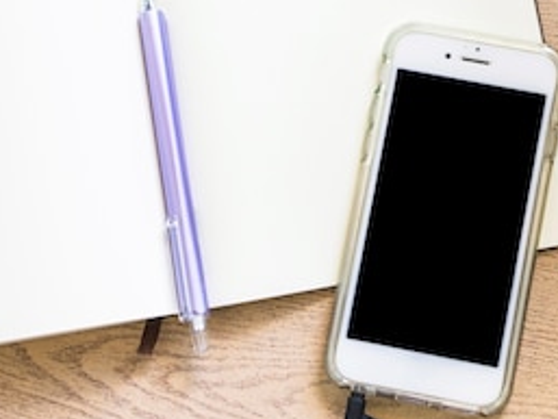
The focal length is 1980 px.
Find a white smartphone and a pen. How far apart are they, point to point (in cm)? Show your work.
White smartphone: pixel (446, 218), depth ≈ 75.4 cm
Pen: pixel (174, 170), depth ≈ 74.2 cm
Offset in the image plane ≈ 10.4 cm
Depth offset = 75.4 − 74.2 = 1.2 cm
Distance = √(offset in the image plane² + depth offset²) = √(10.4² + 1.2²) = 10.5 cm
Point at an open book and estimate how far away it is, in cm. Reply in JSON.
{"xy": [40, 29], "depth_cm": 74.4}
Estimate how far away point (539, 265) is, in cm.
75.5
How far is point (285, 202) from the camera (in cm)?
75.4
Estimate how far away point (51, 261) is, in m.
0.739
